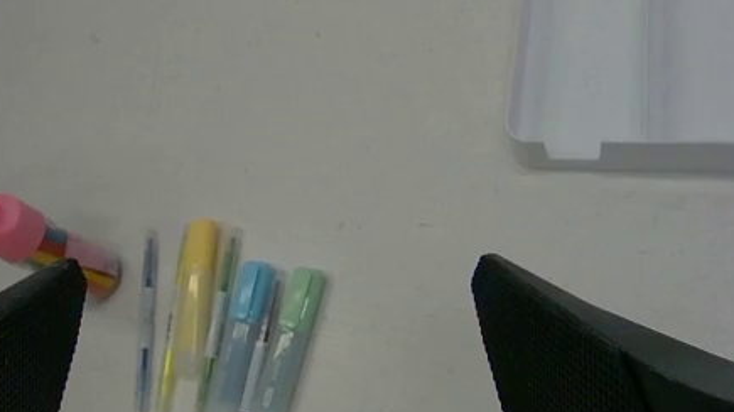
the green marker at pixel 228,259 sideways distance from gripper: 0.042 m to the left
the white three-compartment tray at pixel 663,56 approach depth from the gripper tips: 0.255 m
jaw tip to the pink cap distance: 0.351 m
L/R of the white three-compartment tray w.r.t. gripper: right
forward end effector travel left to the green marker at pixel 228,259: 0.191 m
